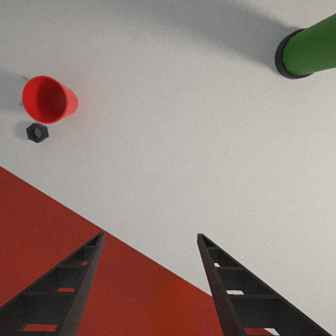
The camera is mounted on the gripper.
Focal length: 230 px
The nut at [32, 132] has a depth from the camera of 19.1 in.
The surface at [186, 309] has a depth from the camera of 62.0 in.
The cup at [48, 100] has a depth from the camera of 18.3 in.
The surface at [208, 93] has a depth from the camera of 19.5 in.
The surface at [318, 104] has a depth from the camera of 20.2 in.
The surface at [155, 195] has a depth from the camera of 21.5 in.
